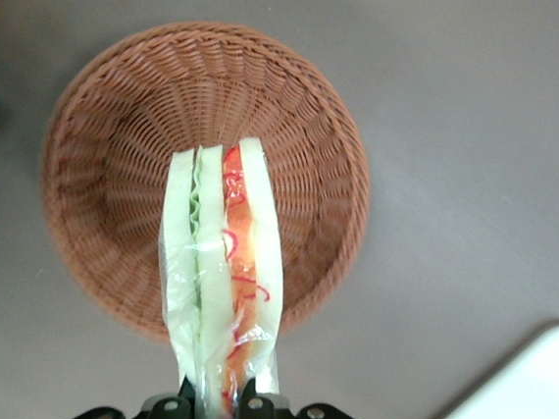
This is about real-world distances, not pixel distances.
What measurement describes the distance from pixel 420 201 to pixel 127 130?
1.002 ft

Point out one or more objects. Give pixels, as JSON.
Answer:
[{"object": "clear-wrapped wedge", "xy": [225, 288]}]

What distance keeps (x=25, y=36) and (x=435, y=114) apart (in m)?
0.412

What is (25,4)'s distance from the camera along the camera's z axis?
367mm

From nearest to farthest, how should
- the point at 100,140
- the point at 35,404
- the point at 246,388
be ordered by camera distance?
the point at 246,388
the point at 100,140
the point at 35,404

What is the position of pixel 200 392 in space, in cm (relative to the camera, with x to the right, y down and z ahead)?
(-2.5, 5.9, 11.9)

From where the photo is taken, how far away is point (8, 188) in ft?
1.300

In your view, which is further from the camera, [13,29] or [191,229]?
[13,29]

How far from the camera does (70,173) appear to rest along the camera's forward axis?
0.344 m

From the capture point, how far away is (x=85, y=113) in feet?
1.105

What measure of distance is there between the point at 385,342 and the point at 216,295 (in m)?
0.362

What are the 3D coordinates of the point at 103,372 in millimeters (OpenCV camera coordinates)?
(-207, 191, 434)

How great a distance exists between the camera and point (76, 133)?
339 millimetres

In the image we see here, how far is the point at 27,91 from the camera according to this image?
380 millimetres

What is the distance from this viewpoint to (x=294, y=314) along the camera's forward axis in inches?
14.49

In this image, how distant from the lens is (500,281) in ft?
1.379

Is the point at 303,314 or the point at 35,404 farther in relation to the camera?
the point at 35,404
